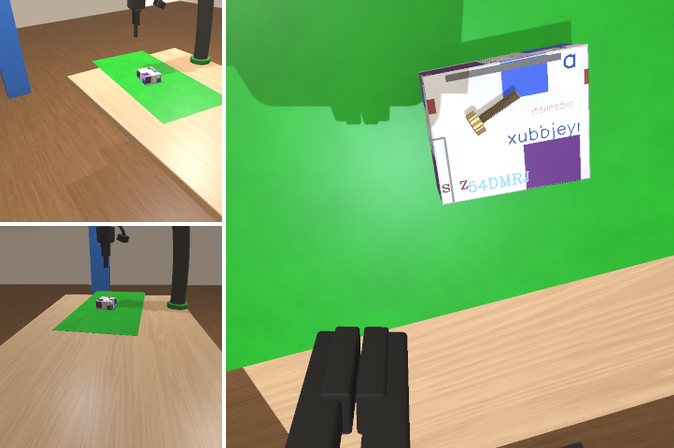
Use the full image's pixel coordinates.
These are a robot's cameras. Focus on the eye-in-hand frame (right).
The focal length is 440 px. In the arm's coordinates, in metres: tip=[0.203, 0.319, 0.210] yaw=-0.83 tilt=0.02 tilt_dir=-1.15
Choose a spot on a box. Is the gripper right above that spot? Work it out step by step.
Box: pixel (517, 133)
Going straight down, the gripper lands at: (376, 181)
Gap right in the image ≈ 0.075 m
Gap up in the image ≈ 0.039 m
Image right, in the arm's axes = (cos(yaw), sin(yaw)) = (cos(-0.83), sin(-0.83)) = (0.675, -0.738)
Image up, in the arm's axes = (-sin(yaw), cos(yaw)) = (0.738, 0.675)
Move = gap right · image right + gap up · image up = 0.075 · (0.675, -0.738) + 0.039 · (0.738, 0.675) = (0.079, -0.029) m
Goal = tip + move = (0.203, 0.319) + (0.079, -0.029) = (0.282, 0.290) m
Distance to move = √(0.079² + (-0.029)²) = 0.084 m
Lined up (within 0.02 m)? 0.084 ≥ 0.02, so no
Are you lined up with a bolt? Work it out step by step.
Bolt: pixel (490, 113)
Going straight down, the gripper lands at: (376, 181)
Gap right in the image ≈ 0.057 m
Gap up in the image ≈ 0.049 m
Image right, in the arm's axes = (cos(yaw), sin(yaw)) = (cos(-0.83), sin(-0.83)) = (0.675, -0.738)
Image up, in the arm's axes = (-sin(yaw), cos(yaw)) = (0.738, 0.675)
Move = gap right · image right + gap up · image up = 0.057 · (0.675, -0.738) + 0.049 · (0.738, 0.675) = (0.075, -0.009) m
Goal = tip + move = (0.203, 0.319) + (0.075, -0.009) = (0.278, 0.310) m
Distance to move = √(0.075² + (-0.009)²) = 0.076 m
Lined up (within 0.02 m)? 0.076 ≥ 0.02, so no
